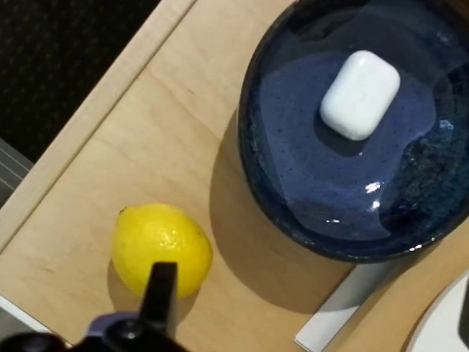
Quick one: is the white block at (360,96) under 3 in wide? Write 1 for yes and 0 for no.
1

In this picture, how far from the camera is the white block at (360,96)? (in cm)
36.9 cm.

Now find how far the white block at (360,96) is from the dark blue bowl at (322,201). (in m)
0.080 m.

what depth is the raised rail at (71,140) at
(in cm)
39.1 cm.

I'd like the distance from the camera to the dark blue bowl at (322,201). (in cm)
39.4 cm.

